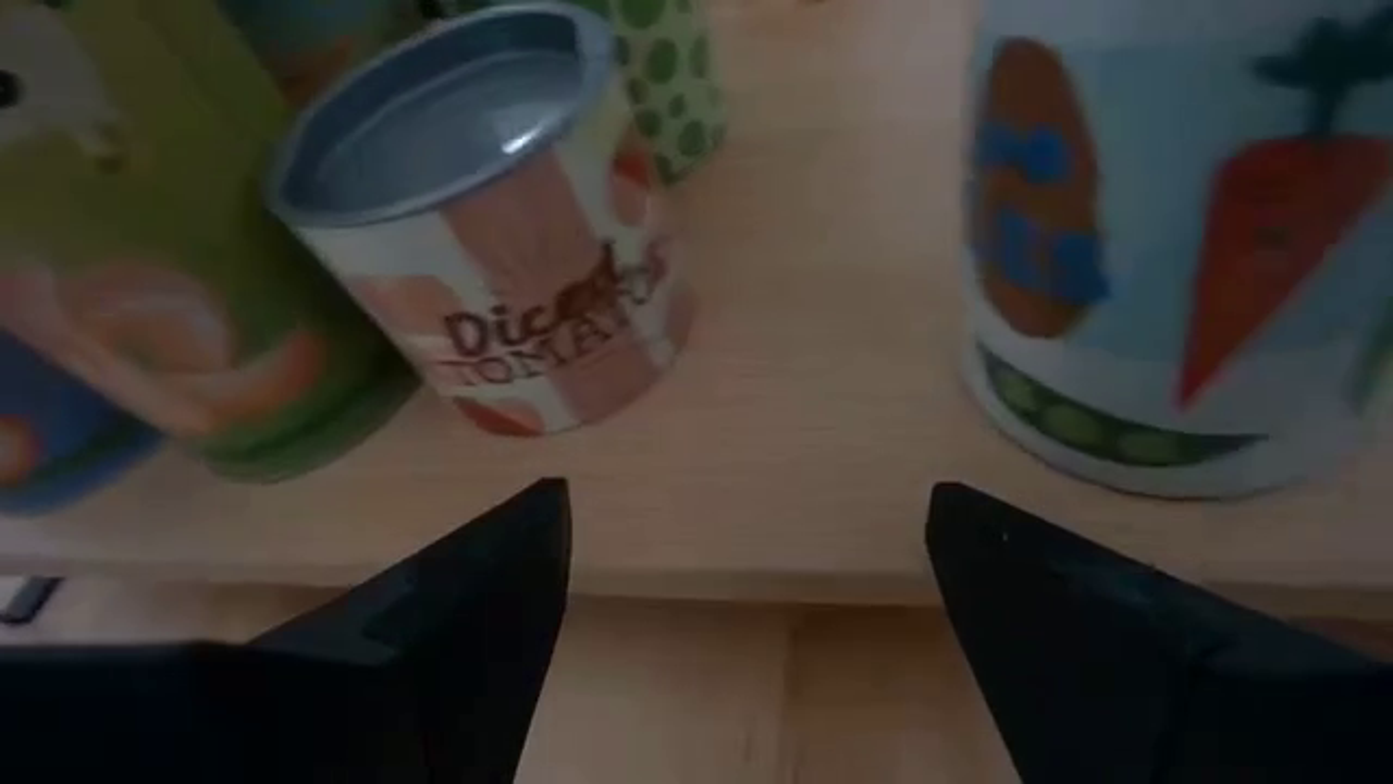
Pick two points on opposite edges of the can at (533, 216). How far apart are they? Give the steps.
True size ≈ 5.7 cm
Endpoints: (341, 277), (656, 178)
Size in the image = √((656 - 341)² + (277 - 178)²) = 330 px
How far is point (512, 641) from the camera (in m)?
0.080
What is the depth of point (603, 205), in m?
0.118
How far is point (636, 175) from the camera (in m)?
0.126
